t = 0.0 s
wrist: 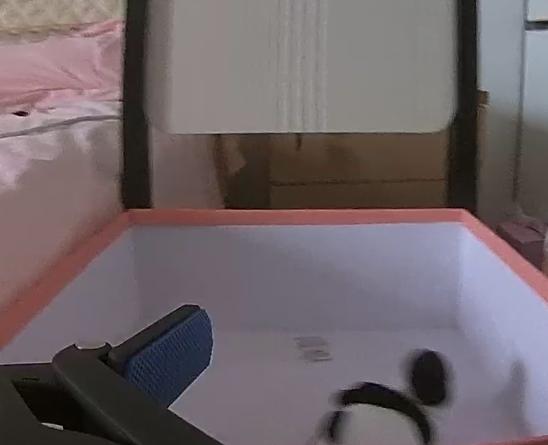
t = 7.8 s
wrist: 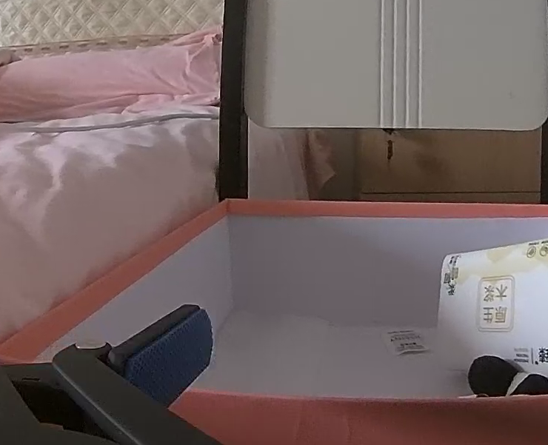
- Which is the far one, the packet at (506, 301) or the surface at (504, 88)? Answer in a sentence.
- The surface at (504, 88) is the farther one.
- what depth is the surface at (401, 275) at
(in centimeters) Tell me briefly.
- Roughly 46.2 cm.
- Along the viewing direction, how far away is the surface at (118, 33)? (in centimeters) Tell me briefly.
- Around 123.8 cm.
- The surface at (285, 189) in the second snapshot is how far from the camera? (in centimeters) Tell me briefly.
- Roughly 83.7 cm from the viewpoint.
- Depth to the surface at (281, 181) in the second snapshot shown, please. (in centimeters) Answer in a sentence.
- It's 81.1 cm away.
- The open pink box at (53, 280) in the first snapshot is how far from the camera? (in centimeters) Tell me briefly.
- 32.2 cm from the camera.
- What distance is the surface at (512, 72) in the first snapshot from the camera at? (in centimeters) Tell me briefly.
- Close to 130.8 cm.
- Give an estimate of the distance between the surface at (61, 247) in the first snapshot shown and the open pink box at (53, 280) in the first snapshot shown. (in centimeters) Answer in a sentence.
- I get 4.0 cm.
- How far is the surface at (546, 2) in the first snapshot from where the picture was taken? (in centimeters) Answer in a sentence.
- The depth is 115.4 cm.
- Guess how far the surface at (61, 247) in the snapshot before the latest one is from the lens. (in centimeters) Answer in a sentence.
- The surface at (61, 247) in the snapshot before the latest one sits about 35.7 cm away.
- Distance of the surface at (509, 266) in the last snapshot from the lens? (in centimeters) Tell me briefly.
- About 31.7 cm.
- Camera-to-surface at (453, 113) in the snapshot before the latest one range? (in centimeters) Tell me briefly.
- 48.6 cm, roughly.
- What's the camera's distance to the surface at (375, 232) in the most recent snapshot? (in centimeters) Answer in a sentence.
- It's 45.9 cm away.
